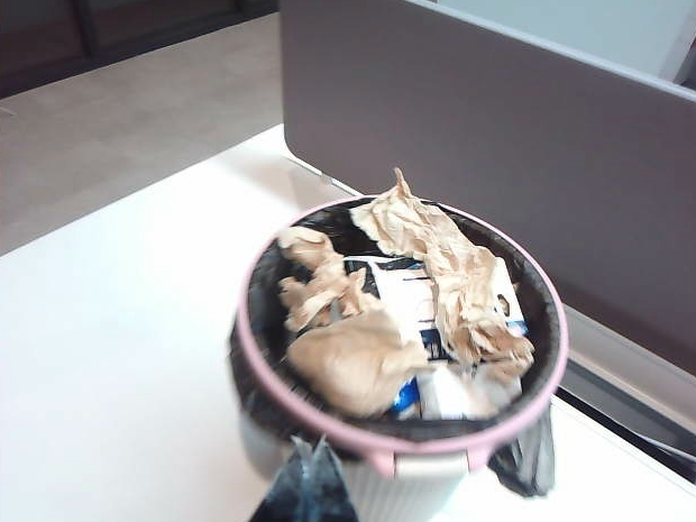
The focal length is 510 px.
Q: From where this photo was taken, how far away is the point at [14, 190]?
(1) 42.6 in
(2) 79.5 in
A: 2
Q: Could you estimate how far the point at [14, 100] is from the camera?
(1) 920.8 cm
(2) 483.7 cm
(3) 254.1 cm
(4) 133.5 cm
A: 3
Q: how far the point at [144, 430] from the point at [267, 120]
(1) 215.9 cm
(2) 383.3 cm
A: 1
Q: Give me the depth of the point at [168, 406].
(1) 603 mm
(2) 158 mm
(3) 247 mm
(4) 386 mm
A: 1
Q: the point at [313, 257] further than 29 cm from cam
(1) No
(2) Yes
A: 2
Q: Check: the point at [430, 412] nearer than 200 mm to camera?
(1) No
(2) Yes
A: 1
